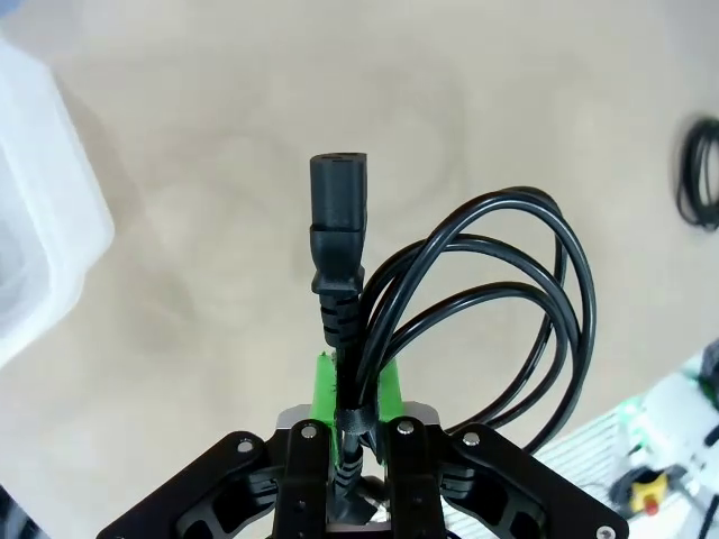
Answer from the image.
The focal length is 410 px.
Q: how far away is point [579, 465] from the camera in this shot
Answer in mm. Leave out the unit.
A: 636
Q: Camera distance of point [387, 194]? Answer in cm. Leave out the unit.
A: 29.4
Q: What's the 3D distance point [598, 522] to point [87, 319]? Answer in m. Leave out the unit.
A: 0.361
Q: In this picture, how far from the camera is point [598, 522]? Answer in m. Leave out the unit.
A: 0.067
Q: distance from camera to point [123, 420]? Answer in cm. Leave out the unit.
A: 32.4
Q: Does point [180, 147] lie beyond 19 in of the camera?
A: No.
